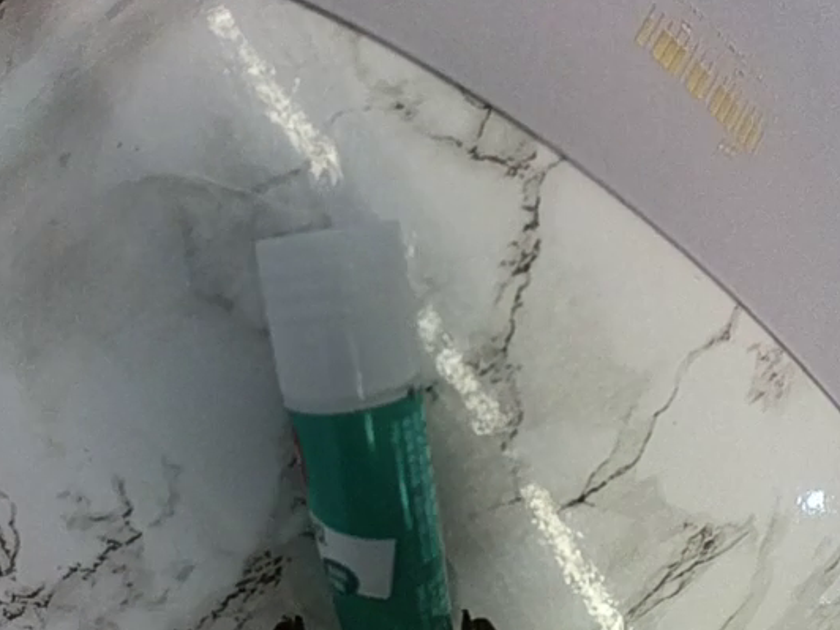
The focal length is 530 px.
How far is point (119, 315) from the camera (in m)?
0.08
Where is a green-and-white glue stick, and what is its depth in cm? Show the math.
Pixel: (340, 302)
Edges: (308, 484), (430, 462)
Apparent size = sqrt((430 - 308)**2 + (484 - 462)**2) = 124 px
Real size ~ 1.7 cm
Depth = focal length * real size / apparent size = 530 * 1.7 / 124 = 7.3 cm
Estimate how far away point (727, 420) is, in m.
0.09
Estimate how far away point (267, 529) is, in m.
0.09
